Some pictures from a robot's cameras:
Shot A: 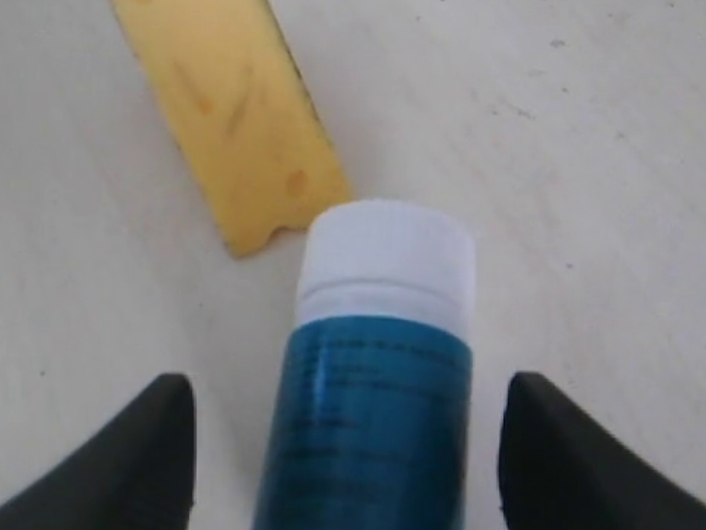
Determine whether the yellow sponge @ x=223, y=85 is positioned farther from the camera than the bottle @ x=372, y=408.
yep
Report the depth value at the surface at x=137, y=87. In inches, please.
Depth: 8.3 in.
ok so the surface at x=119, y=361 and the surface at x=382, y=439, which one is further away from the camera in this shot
The more distant is the surface at x=119, y=361.
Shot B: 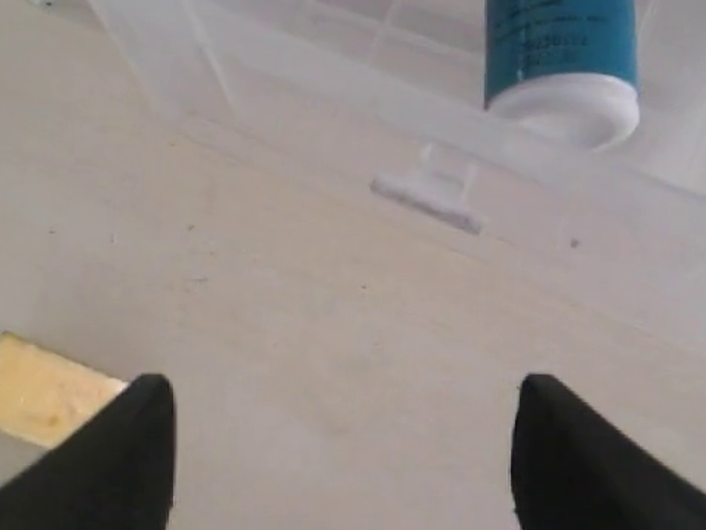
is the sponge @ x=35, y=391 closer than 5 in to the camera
nope
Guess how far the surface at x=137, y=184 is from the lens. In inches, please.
The depth is 14.4 in.
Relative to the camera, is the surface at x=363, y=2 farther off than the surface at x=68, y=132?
nope
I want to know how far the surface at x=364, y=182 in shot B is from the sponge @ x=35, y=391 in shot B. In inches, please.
Estimated: 6.9 in.
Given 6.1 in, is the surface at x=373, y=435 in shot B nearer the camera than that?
nope
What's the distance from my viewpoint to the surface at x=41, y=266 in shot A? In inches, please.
7.2 in from the camera.
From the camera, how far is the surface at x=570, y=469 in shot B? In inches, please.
Its depth is about 3.8 in.
